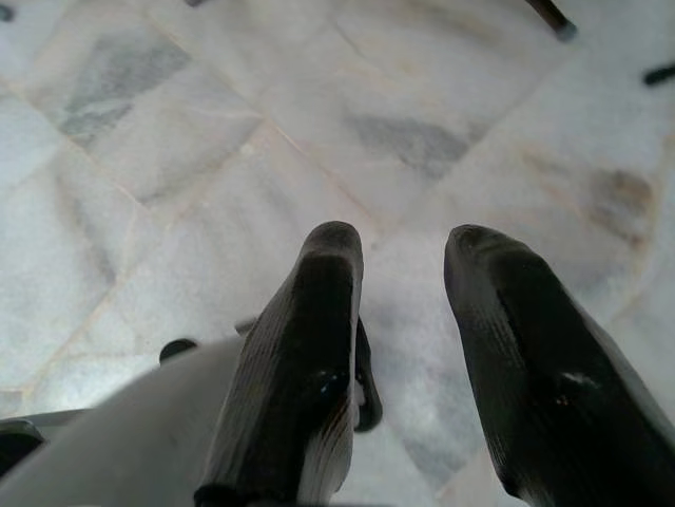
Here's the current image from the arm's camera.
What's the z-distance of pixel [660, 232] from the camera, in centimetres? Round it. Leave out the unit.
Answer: 61
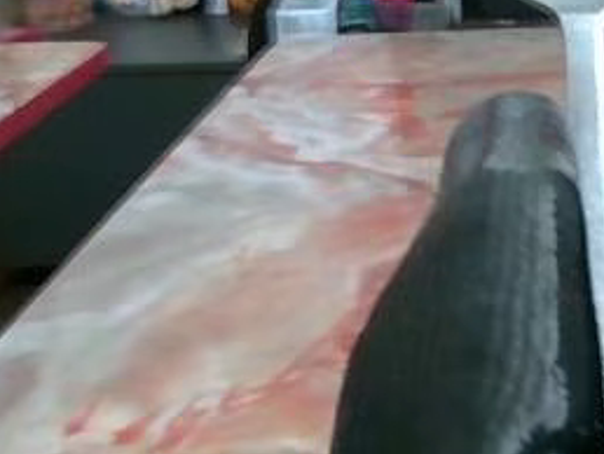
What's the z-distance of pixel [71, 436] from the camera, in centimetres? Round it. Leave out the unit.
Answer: 35
